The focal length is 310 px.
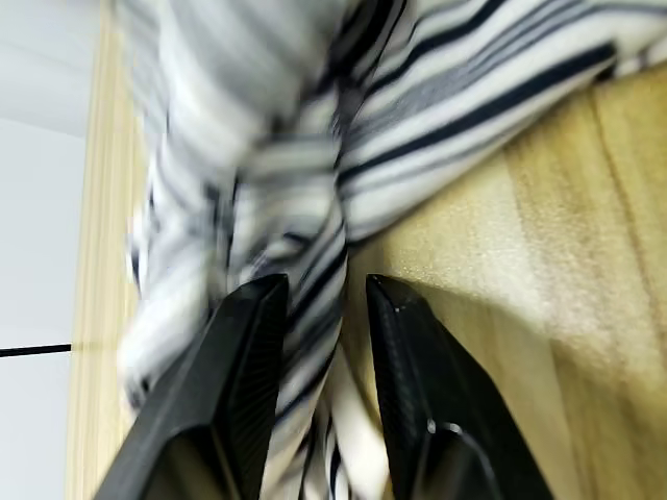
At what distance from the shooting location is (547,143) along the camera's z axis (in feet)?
0.23

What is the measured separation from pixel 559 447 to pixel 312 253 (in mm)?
75

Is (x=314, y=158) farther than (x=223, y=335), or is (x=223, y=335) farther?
(x=314, y=158)

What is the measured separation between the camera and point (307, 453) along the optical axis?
0.336ft

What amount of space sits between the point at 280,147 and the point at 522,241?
6.4 cm

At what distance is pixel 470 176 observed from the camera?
0.273ft

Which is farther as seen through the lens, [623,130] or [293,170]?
[293,170]

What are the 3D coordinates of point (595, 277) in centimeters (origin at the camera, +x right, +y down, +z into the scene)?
(5.3, 0.2, 6.5)

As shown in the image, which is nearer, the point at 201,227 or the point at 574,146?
the point at 574,146

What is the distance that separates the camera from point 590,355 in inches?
2.55

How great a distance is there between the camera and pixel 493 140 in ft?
0.25

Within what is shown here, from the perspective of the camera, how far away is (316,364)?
0.09 meters

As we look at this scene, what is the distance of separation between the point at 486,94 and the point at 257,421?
89mm

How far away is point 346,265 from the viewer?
0.10m

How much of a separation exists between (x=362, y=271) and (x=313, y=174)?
1.32 inches

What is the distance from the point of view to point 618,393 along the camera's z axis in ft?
0.20

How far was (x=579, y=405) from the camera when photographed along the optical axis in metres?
0.07

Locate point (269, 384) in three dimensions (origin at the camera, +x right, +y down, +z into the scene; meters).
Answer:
(-0.016, 0.028, 0.074)

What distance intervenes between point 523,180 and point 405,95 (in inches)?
1.49

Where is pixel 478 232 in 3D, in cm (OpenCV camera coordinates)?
(3.7, -0.9, 8.1)
